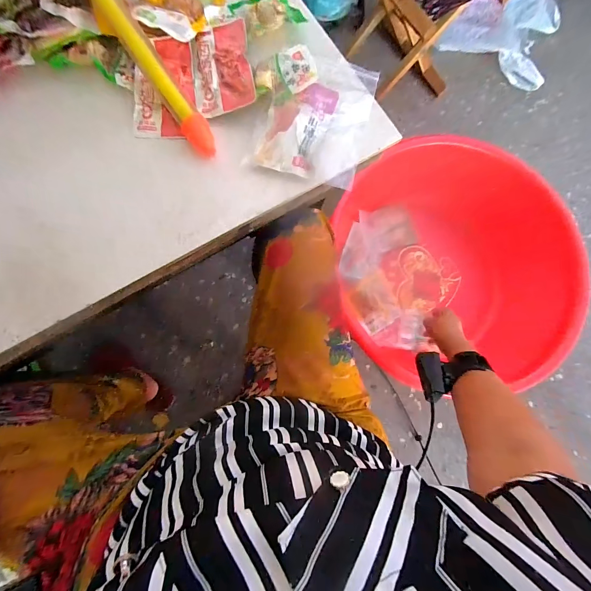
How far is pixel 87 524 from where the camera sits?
33.1 centimetres

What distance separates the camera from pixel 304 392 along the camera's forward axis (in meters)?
0.39

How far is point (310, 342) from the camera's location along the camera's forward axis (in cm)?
38.6

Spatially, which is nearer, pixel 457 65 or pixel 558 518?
pixel 558 518

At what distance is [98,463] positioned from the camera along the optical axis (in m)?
0.36

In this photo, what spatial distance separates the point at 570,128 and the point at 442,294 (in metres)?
0.80

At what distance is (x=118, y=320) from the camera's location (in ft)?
2.43

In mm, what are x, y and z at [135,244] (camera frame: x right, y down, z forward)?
(-191, -61, 350)

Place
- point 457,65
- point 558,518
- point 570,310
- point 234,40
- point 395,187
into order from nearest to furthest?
1. point 558,518
2. point 234,40
3. point 570,310
4. point 395,187
5. point 457,65

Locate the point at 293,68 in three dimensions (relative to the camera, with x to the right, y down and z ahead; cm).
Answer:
(-0.3, -29.2, 37.7)

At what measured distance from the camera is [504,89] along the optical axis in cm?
100.1

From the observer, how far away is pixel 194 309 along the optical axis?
2.586ft

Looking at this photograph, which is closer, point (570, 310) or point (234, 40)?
point (234, 40)

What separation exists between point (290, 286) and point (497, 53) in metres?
1.21

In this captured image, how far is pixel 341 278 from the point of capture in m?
0.83

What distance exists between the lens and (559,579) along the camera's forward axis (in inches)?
4.57

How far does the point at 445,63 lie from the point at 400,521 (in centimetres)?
134.0

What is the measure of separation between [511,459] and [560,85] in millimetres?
1421

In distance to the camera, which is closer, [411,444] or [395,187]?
[411,444]

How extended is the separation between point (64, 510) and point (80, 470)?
0.04 metres

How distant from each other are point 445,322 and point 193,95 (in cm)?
51.3

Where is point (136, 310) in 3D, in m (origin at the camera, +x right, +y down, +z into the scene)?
(-0.410, 0.039, 0.756)

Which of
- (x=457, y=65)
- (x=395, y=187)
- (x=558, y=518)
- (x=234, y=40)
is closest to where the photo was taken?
(x=558, y=518)
